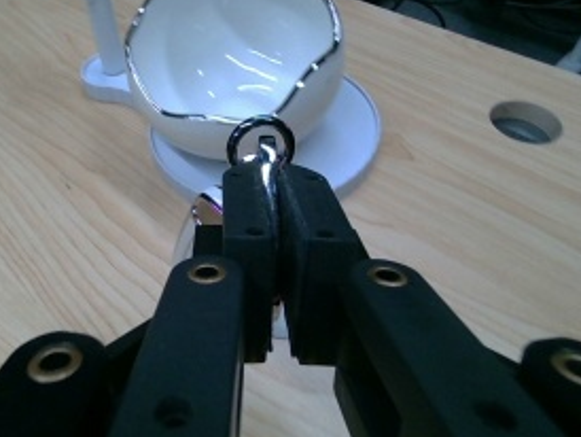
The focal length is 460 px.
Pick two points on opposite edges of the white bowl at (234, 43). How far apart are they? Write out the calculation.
True span: about 12.5 cm
Edges: (130, 80), (340, 28)
Span in pixels = sqrt((340 - 130)^2 + (80 - 28)^2) = 216 px
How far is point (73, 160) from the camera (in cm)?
34.4
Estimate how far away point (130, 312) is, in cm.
25.8
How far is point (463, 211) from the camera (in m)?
0.291
